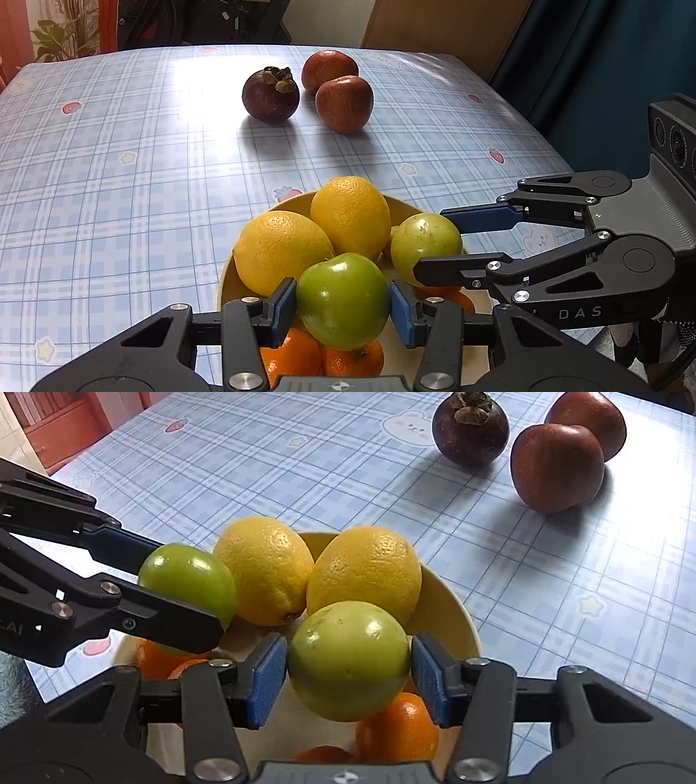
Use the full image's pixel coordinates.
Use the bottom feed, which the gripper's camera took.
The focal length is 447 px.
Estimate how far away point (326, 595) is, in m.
0.21
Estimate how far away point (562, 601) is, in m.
0.23
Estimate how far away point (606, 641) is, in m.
0.21
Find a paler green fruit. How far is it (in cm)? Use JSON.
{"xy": [349, 658], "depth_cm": 13.1}
